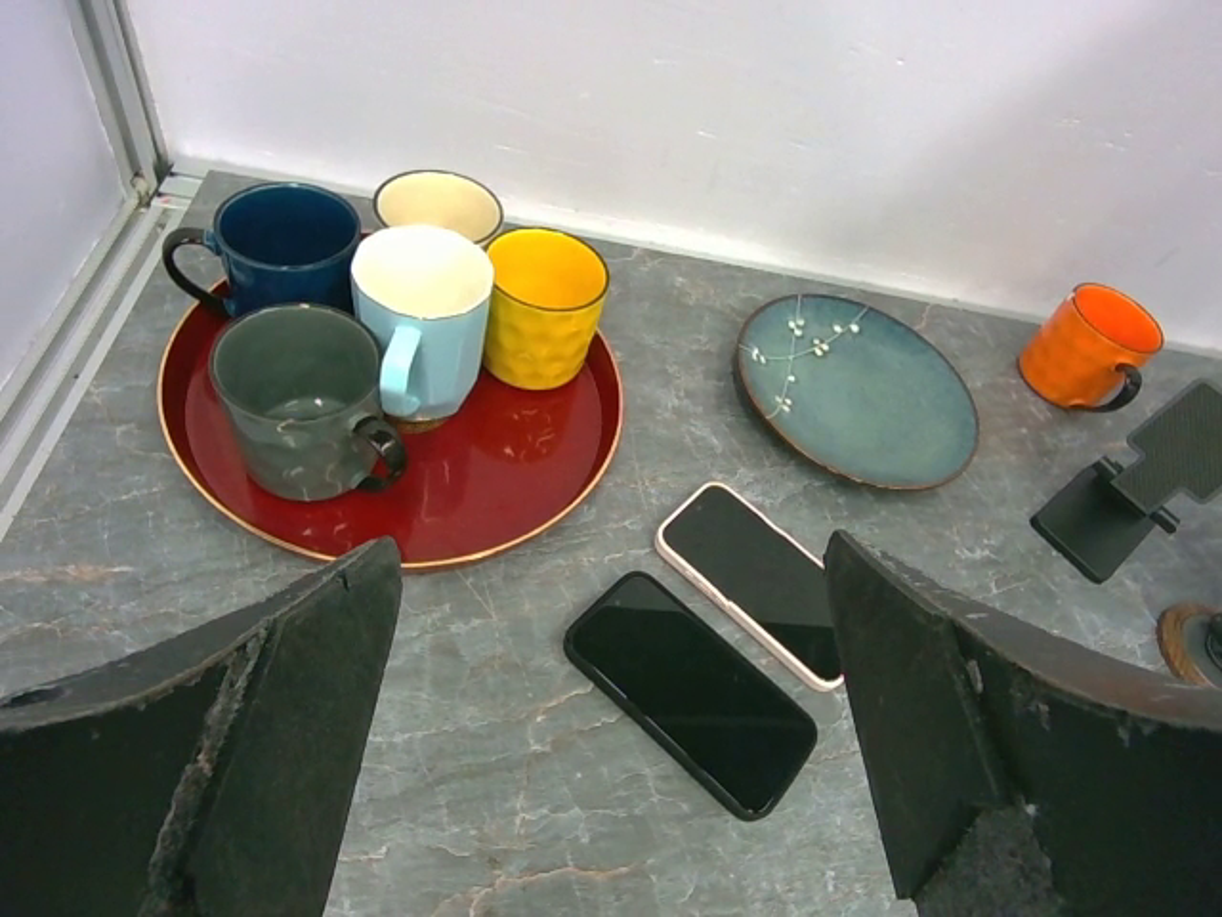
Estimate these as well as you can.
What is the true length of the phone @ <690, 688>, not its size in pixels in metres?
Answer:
0.150 m.
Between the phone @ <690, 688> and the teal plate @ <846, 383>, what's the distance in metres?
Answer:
0.320 m.
